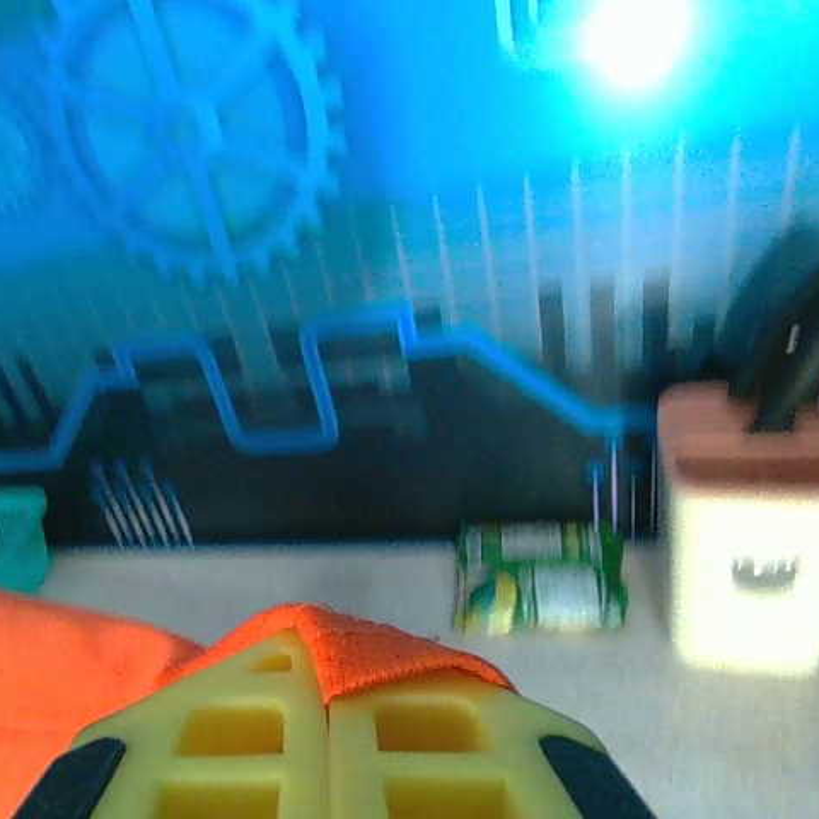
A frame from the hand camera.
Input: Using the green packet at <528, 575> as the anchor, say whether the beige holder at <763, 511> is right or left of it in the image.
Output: right
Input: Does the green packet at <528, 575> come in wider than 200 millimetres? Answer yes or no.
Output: no
